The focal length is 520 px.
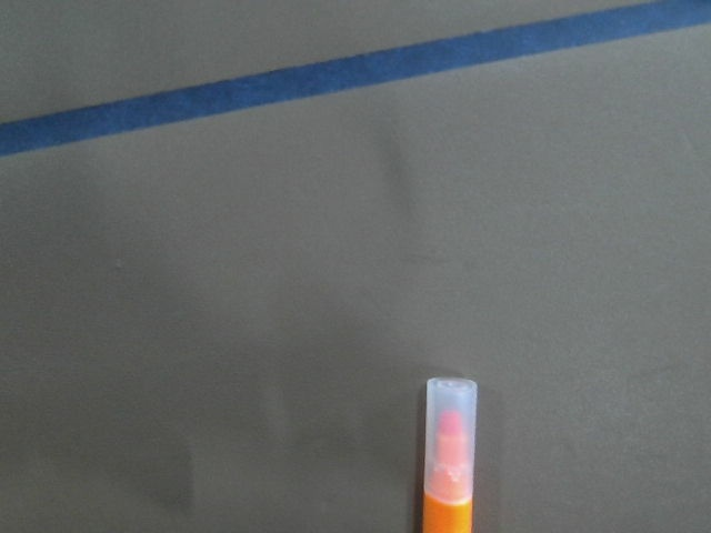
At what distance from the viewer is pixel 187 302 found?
16.8cm

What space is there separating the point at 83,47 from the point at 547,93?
0.149 meters

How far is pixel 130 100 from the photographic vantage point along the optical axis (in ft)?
0.540

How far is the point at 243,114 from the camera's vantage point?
0.165 meters

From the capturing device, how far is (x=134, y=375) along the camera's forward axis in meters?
0.169

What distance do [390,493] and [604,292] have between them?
0.321 ft

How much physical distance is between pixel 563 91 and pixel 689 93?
4.2 centimetres

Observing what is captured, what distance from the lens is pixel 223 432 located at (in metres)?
0.170

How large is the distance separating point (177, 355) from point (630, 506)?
0.161 meters

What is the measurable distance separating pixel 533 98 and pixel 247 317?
0.117 m

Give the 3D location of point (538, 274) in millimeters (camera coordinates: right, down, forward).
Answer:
(60, 2, 170)

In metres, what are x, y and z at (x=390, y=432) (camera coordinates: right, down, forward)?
(0.011, 0.054, 0.172)

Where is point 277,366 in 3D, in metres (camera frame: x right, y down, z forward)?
(-0.026, 0.032, 0.170)

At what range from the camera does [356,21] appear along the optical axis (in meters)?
0.165

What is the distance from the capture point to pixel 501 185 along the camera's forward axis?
169mm

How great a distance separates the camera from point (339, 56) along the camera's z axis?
6.51 inches

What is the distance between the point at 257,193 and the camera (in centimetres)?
16.7

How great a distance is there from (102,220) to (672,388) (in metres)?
0.196
